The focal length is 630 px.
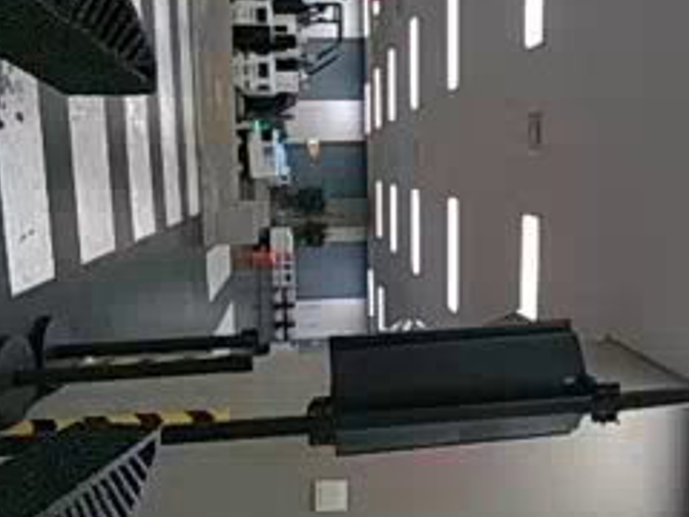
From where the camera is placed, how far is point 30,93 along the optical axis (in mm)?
2648

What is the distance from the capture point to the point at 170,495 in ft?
7.947

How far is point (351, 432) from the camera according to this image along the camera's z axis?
1673 millimetres

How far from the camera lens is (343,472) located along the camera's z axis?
8.058 ft

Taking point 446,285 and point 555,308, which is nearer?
point 555,308

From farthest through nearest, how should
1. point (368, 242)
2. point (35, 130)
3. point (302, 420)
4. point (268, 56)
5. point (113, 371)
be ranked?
point (368, 242) → point (268, 56) → point (35, 130) → point (113, 371) → point (302, 420)

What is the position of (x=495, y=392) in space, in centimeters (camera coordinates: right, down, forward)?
(41.9, 37.0, 170.2)

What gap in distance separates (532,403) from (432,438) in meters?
0.317

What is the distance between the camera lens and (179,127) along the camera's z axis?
556.5cm

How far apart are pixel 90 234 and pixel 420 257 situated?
570.3 centimetres

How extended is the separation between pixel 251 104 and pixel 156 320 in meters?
6.054

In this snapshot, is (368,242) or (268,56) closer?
(268,56)

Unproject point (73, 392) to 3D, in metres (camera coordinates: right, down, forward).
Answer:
(-1.144, 0.567, 2.725)

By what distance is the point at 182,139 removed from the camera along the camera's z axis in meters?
5.647

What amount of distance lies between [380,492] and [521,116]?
3.060 meters

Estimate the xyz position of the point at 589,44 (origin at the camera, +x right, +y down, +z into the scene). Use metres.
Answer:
(1.354, -1.181, 3.333)

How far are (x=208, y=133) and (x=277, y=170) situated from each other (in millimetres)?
2754

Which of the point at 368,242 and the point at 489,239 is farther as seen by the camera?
the point at 368,242

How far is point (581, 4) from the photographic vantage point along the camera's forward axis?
135.02 inches

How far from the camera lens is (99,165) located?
11.301 ft

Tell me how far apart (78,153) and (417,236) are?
19.966ft

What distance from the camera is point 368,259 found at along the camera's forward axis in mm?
12053

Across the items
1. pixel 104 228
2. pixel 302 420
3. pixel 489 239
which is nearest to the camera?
pixel 302 420
